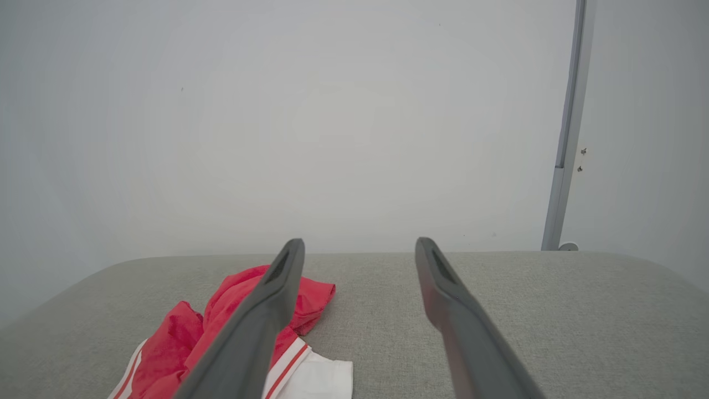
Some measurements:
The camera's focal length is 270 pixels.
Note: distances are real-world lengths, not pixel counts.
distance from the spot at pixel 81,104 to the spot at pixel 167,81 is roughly 26 cm
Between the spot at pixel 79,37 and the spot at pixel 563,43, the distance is 98 cm.
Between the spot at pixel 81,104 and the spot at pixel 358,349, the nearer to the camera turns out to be the spot at pixel 358,349.
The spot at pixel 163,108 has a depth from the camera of 60 cm.
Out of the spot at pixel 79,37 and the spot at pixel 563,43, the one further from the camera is the spot at pixel 79,37.
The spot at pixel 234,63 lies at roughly 55 cm from the camera.
